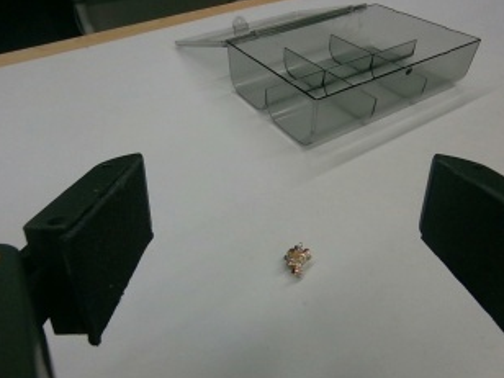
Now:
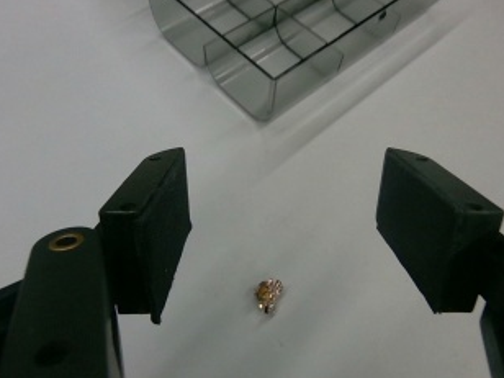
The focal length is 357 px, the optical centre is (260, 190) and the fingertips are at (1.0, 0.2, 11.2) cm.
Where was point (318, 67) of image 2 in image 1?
[354, 112]
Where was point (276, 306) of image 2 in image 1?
[303, 272]
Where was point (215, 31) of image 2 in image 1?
[274, 73]
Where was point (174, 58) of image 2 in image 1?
[241, 105]
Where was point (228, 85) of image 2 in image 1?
[282, 121]
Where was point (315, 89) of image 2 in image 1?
[352, 129]
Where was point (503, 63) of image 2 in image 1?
out of view
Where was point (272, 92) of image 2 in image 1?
[314, 111]
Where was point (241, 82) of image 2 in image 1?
[293, 119]
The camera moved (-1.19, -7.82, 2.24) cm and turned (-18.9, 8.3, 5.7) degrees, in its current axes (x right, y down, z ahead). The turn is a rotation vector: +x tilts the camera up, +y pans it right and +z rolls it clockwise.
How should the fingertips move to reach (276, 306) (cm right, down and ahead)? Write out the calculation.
Same point in image 1: (303, 272)
Lens distortion: small
Corrected for the turn = (303, 272) rotated by (18.9, -8.3, -5.7) degrees = (252, 151)
Disparity in y = 151 − 306 = -155 px
Pixels from centre = 151 − 190 = -39 px
Depth = (focal length × move down − pixels from centre × move ahead) / disparity = (357 × (-7.82) − (-39) × 2.24) / (-155) = (-2791.74 − (-87.36)) / (-155) = -2704.38 / (-155) = 17.4 cm
Right of the camera = (x − centre x) × depth / focal length = (276 − 260) × 17.4 / 357 = 0.8 cm
Down from the camera = (y − centre y) × depth / focal length = (306 − 190) × 17.4 / 357 = 5.7 cm
From the fingertips = (right, down, depth) − fingertips = (0.8, 5.7, 17.4) − (1.0, 0.2, 11.2) = (-0.2, 5.5, 6.2) cm
Between the fingers? no
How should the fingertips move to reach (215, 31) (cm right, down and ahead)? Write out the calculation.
Same point in image 1: (274, 73)
Lens distortion: small
Corrected for the turn = (274, 73) rotated by (18.9, -8.3, -5.7) degrees = (199, -79)
Disparity in y = -79 − 31 = -110 px
Pixels from centre = -79 − 190 = -269 px
Depth = (focal length × move down − pixels from centre × move ahead) / disparity = (357 × (-7.82) − (-269) × 2.24) / (-110) = (-2791.74 − (-602.56)) / (-110) = -2189.18 / (-110) = 19.9 cm
Right of the camera = (x − centre x) × depth / focal length = (215 − 260) × 19.9 / 357 = -2.5 cm
Down from the camera = (y − centre y) × depth / focal length = (31 − 190) × 19.9 / 357 = -8.9 cm
From the fingertips = (right, down, depth) − fingertips = (-2.5, -8.9, 19.9) − (1.0, 0.2, 11.2) = (-3.5, -9.1, 8.7) cm
Between the fingers? no
